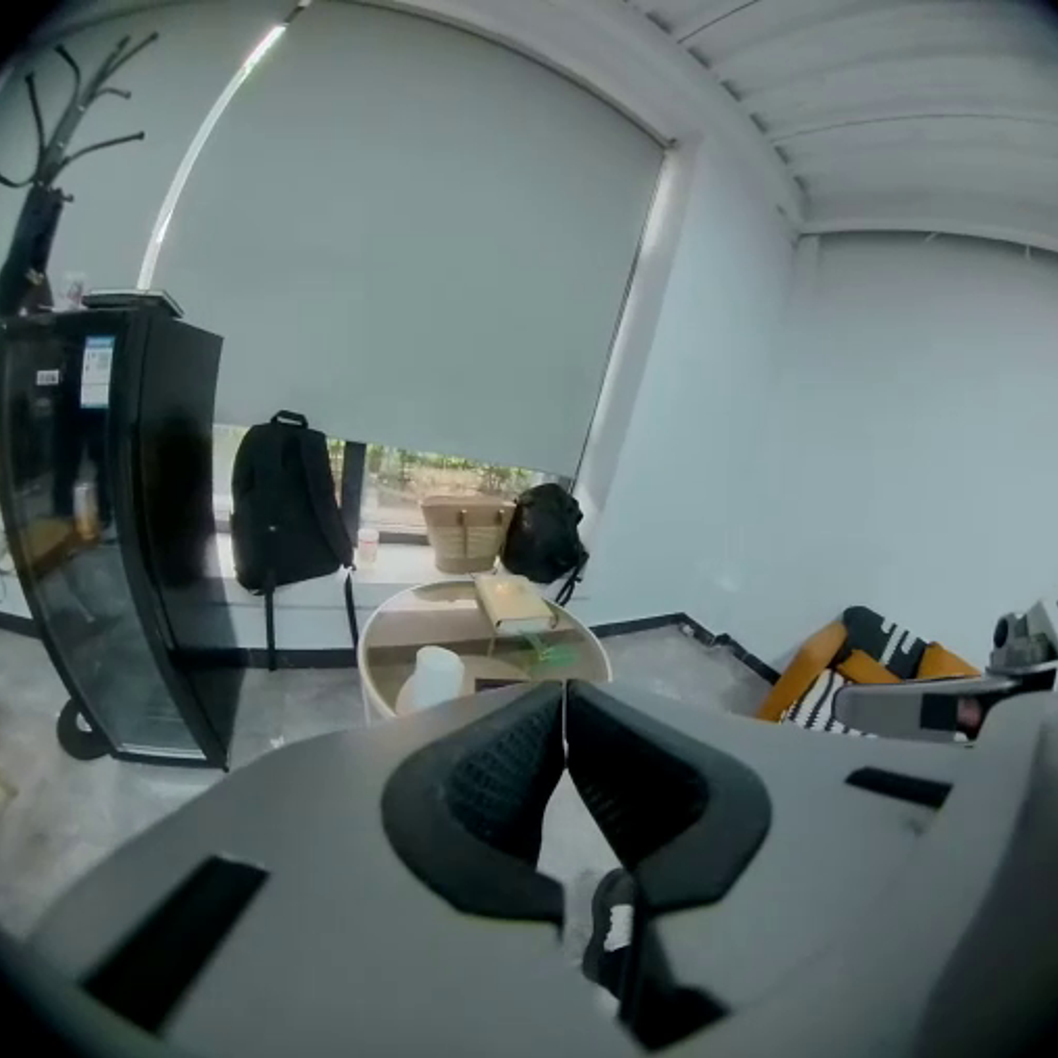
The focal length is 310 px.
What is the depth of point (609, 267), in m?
1.20
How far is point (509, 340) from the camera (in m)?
1.13
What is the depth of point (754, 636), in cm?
179.9
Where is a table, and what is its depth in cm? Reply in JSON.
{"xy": [382, 625], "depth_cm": 72.3}
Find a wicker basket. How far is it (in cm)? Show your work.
Position in the image: (461, 530)
Edges: (427, 534), (505, 534)
Apparent size = 505 - 427 = 78 px
True size: about 29.5 cm
Depth = focal length * true size / apparent size = 310 * 29.5 / 78 = 117.2 cm
